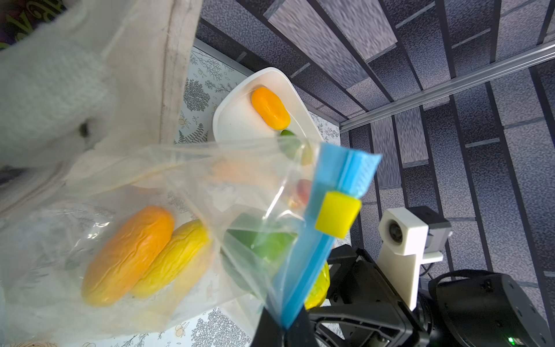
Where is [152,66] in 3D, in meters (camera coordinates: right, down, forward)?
(-0.083, -0.064, 0.126)

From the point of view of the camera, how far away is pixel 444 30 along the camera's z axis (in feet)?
1.492

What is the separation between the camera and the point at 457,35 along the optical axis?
1.543 ft

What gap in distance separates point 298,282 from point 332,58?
0.568 meters

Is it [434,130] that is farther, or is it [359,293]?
[434,130]

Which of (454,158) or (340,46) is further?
(454,158)

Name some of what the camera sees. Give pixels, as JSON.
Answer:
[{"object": "clear bag", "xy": [168, 192]}, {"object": "yellow slider", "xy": [338, 214]}, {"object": "zipper", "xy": [342, 177]}]

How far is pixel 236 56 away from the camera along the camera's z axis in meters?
0.489

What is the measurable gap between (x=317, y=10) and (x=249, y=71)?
211 mm

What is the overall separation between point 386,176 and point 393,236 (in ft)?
2.123

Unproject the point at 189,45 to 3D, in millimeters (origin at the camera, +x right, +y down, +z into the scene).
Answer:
(-56, -73, 120)

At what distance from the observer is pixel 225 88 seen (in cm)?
44.2

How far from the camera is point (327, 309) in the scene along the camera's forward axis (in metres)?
0.160

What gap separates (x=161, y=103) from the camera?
0.518 ft

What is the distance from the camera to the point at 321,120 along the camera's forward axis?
0.725m

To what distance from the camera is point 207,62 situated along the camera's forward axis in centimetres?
41.9

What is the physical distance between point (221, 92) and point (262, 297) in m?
0.434

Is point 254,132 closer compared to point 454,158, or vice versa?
point 254,132
